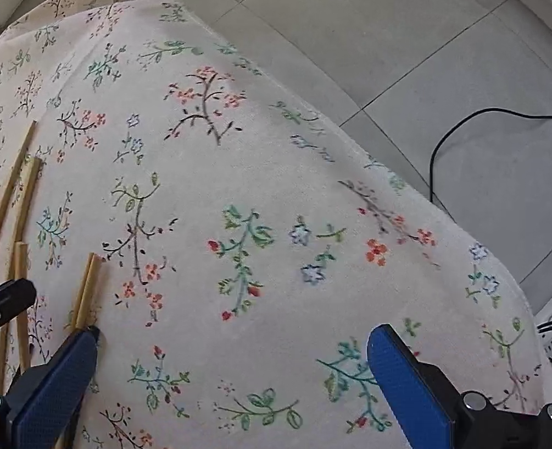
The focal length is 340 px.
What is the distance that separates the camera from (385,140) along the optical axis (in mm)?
406

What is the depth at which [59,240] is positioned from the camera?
0.200m

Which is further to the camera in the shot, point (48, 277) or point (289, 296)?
point (48, 277)

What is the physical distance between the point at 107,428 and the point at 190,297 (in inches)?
4.53

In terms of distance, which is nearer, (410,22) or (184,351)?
(184,351)

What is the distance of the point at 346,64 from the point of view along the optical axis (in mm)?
432

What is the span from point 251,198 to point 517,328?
156 millimetres

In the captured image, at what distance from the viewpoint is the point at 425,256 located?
14.6cm

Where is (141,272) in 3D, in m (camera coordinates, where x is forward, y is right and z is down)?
(0.175, -0.074, 0.026)

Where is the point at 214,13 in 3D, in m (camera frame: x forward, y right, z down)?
(0.511, -0.097, -0.376)

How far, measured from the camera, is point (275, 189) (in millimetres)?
158

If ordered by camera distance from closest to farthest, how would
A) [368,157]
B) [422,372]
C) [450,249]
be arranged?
[422,372]
[450,249]
[368,157]

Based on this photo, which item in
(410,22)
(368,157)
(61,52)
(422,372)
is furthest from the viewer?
(410,22)

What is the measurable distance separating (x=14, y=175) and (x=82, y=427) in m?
0.214

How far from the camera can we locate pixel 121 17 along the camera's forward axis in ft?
0.700

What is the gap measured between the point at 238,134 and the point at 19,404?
0.488 ft

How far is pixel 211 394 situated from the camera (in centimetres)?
15.5

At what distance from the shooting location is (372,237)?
0.471 feet

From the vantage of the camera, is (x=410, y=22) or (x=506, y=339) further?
(x=410, y=22)

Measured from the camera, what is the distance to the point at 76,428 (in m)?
0.180

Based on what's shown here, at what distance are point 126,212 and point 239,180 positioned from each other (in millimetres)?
73

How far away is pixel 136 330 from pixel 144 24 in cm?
21.3

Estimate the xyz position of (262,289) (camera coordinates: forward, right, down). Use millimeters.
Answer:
(155, -6, 30)
